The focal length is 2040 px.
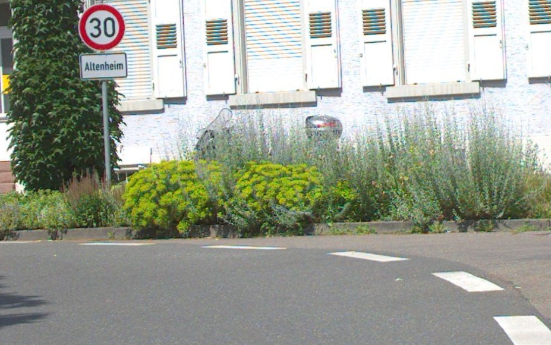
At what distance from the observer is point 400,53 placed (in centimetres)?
2994

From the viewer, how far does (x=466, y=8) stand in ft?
97.3

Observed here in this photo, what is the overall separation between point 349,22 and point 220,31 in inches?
85.3

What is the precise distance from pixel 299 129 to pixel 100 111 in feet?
9.88

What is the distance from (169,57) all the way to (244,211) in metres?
8.77

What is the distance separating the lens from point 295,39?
101ft

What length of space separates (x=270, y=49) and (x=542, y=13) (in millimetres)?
4399

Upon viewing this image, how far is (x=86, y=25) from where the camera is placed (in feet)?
87.2

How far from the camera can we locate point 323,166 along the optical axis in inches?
953

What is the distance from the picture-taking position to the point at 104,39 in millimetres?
25576

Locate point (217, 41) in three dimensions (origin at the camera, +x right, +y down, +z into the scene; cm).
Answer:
(-88, -198, 3118)

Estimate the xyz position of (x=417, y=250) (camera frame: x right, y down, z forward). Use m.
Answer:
(1.31, 0.71, 18.75)

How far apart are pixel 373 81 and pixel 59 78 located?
225 inches

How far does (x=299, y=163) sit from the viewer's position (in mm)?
24053

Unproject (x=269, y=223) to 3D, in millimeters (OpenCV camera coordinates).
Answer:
(-66, 581, 23103)

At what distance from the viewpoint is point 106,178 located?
1049 inches

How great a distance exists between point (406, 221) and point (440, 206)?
2.02 feet

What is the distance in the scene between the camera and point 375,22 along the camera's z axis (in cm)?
3009
